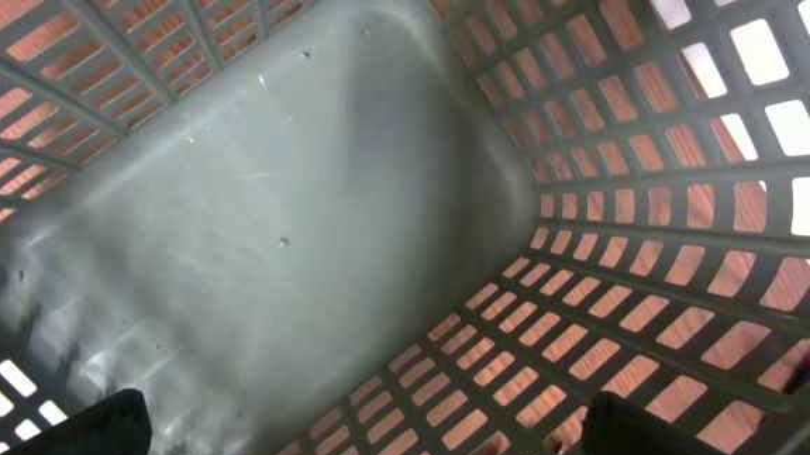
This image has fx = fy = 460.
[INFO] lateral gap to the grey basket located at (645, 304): Right: 0.16 m
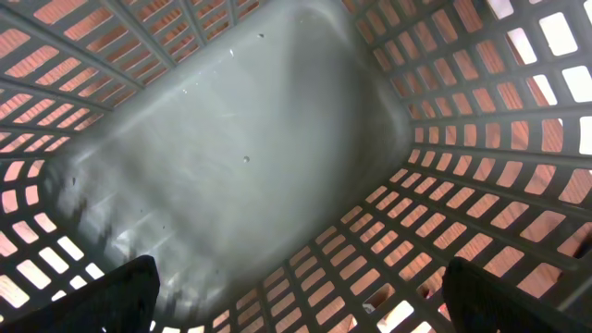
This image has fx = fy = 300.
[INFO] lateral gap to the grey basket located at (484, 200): Right: 0.14 m
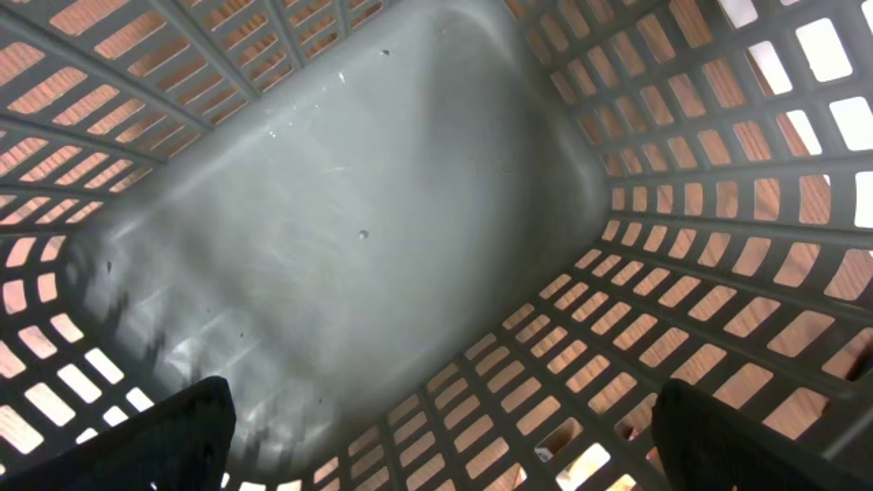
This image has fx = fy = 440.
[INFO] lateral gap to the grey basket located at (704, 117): Right: 0.13 m
